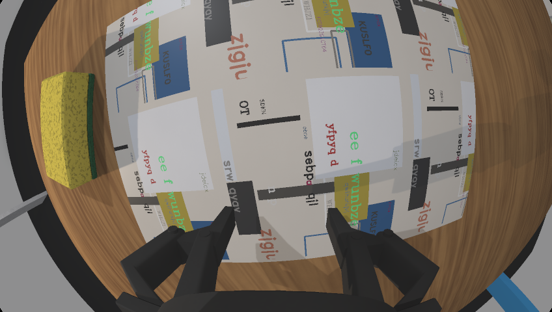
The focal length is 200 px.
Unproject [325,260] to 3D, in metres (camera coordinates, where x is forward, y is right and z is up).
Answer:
(0.132, 0.038, -0.080)

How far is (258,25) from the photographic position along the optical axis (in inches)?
3.81

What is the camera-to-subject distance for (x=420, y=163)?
0.11 metres

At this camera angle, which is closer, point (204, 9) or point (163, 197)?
point (204, 9)

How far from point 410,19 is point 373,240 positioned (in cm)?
14.0

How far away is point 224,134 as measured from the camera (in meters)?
0.11

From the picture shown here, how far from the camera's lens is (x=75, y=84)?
0.09 metres

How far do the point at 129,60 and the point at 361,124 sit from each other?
0.17 metres

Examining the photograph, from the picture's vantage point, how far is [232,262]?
0.449 ft

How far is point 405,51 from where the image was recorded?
95 mm

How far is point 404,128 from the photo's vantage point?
10.7cm

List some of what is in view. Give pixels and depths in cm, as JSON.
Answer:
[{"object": "sponge", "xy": [68, 128], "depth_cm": 8.8}]

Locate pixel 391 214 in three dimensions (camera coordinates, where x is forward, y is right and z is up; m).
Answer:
(0.121, 0.084, -0.042)

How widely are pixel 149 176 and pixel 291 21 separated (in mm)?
141

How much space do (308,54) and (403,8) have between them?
82mm

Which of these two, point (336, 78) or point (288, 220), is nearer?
point (336, 78)

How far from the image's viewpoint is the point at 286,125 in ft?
0.36
